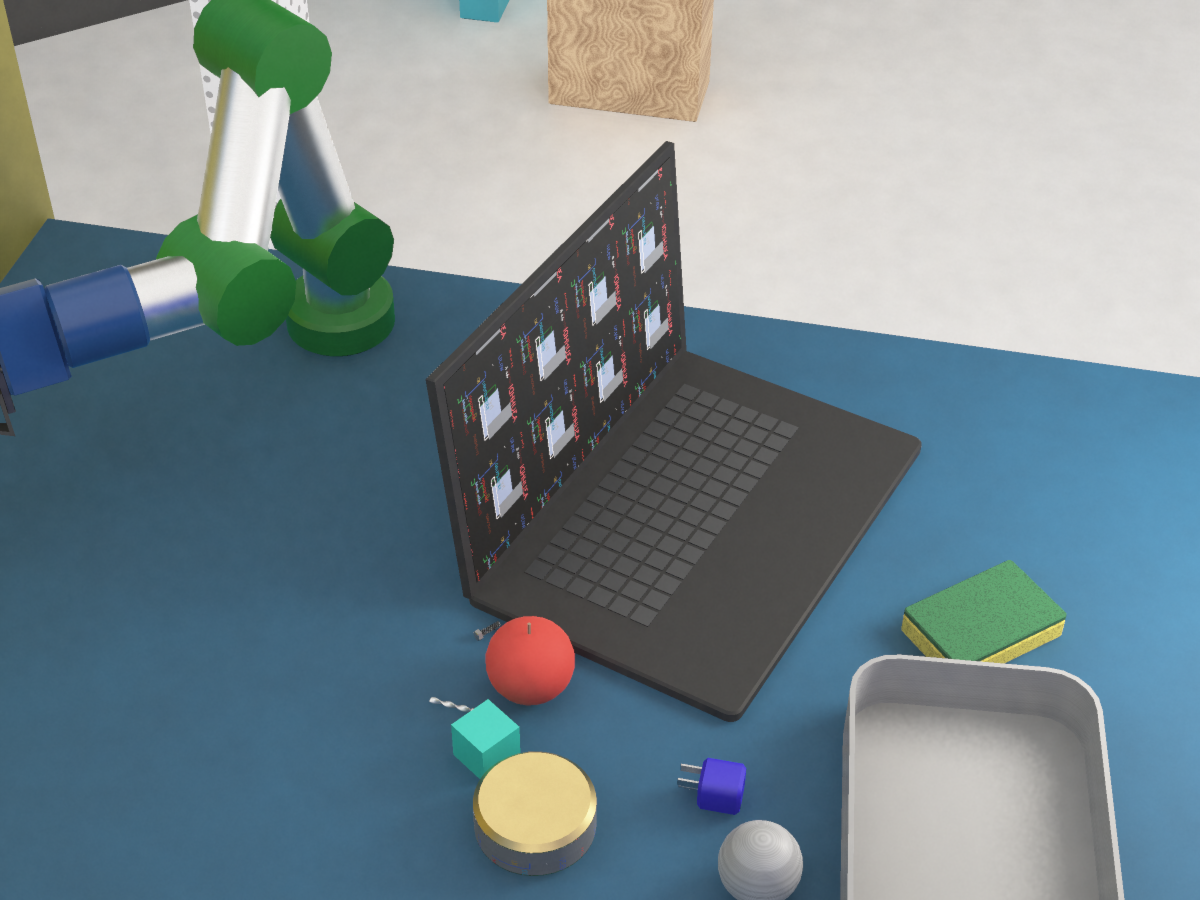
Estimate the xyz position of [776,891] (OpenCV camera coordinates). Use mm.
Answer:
(116, 290, 1216)

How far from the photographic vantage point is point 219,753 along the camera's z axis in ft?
4.392

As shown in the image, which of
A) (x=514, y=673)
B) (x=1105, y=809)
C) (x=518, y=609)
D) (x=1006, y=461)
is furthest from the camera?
(x=1006, y=461)

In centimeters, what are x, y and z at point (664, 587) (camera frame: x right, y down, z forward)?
(5.0, 10.7, 144.4)

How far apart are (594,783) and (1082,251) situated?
180.5 centimetres

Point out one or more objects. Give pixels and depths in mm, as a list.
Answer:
- plug [717,785]: 1286 mm
- block [484,738]: 1307 mm

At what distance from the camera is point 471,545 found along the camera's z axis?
1411 mm

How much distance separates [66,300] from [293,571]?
0.274m

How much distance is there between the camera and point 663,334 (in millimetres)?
1605

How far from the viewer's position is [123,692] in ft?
4.526

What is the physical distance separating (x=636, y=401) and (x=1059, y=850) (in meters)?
0.533

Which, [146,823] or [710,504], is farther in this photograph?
[710,504]

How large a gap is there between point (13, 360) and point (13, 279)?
38.9cm

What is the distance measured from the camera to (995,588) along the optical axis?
4.688 feet

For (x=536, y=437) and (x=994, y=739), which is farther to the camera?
(x=536, y=437)

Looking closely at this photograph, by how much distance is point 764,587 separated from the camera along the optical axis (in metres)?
1.446

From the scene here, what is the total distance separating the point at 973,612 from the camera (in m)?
1.410

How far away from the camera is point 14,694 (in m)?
1.377
